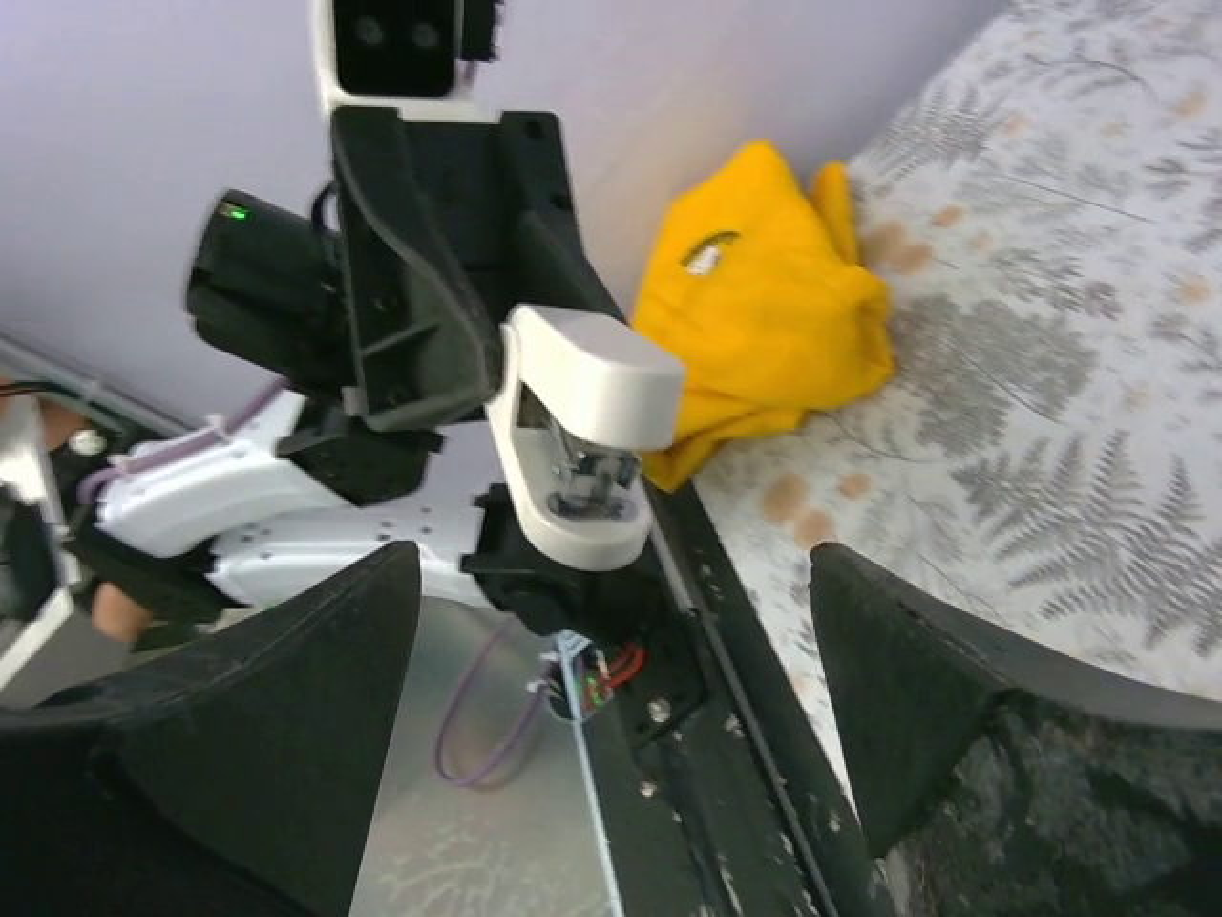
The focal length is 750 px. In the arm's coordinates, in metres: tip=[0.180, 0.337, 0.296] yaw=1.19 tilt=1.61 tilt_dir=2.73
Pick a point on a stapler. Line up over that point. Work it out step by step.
Stapler: pixel (583, 430)
Going straight down, the gripper lands at: (614, 560)
Gap right in the picture ≈ 0.014 m, ignoring height (the point only appears left of the landing spot because of the viewpoint)
Gap up in the picture ≈ 0.010 m
Picture right, in the arm's axes = (cos(yaw), sin(yaw)) = (cos(1.19), sin(1.19)) = (0.372, 0.928)
Picture up, in the arm's axes = (-sin(yaw), cos(yaw)) = (-0.928, 0.372)
Move = gap right · picture right + gap up · picture up = 0.014 · (0.372, 0.928) + 0.010 · (-0.928, 0.372) = (-0.004, 0.017) m
Target = tip + move = (0.180, 0.337) + (-0.004, 0.017) = (0.176, 0.354) m
Length of the move = √((-0.004)² + 0.017²) = 0.017 m
Lined up before the move (within 0.02 m)? 0.017 < 0.02, so yes
